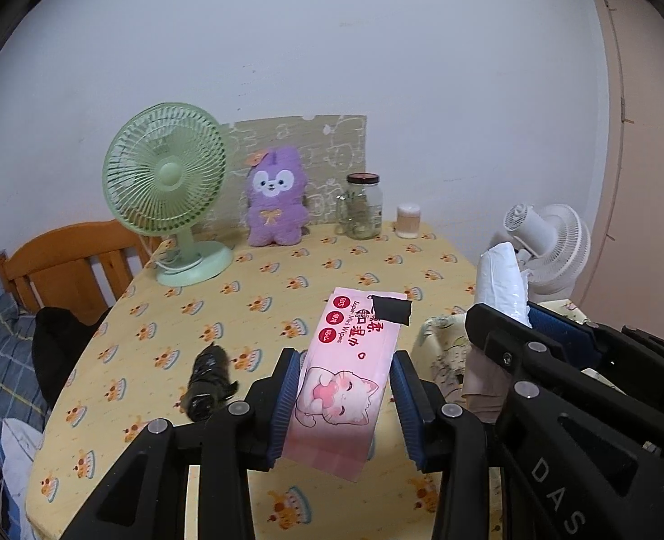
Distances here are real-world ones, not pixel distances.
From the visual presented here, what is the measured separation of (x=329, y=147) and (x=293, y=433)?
0.638m

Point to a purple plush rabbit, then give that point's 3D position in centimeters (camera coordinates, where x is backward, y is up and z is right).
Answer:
(276, 198), at (-56.4, 14.9, -11.7)

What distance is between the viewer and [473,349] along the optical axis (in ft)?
0.389

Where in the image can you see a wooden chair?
(68, 266)

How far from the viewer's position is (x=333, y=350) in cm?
12.1

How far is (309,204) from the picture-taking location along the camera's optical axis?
688 millimetres

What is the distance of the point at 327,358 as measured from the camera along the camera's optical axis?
0.119 meters

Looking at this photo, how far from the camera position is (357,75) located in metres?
0.545

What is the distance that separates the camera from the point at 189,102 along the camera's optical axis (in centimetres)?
51.2

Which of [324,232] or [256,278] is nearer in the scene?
[256,278]

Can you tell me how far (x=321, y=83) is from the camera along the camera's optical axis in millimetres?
547

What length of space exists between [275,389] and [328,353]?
0.037 m

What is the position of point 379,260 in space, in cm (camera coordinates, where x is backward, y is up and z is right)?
(-52.7, 1.8, 9.1)

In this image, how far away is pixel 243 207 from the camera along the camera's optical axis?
66.4 cm

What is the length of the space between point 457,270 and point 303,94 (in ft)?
1.691

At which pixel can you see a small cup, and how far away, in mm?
(407, 221), 609 mm

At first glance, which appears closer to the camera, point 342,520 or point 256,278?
point 342,520

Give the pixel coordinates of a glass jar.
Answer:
(362,206)

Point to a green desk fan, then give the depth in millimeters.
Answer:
(167, 184), 348 millimeters

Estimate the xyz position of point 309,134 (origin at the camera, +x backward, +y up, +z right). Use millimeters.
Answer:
(-604, 322, -55)

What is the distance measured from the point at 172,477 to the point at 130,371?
33.4cm

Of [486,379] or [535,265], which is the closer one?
[486,379]
